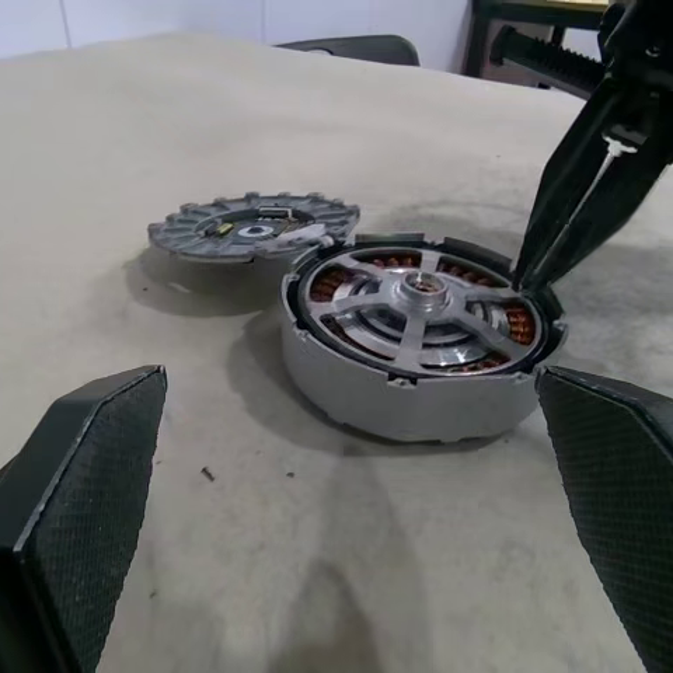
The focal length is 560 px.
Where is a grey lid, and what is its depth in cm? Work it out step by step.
Location: (248, 227)
Edge pixels: (151, 239), (359, 213)
Span in pixels = √((359 − 151)² + (239 − 213)²) = 210 px
Real span ≈ 9.2 cm
Distance = focal length × real span / span in pixels = 560 × 9.2 / 210 = 24.5 cm
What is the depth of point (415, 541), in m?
0.142
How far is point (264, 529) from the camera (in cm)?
14.4
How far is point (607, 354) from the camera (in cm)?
21.2
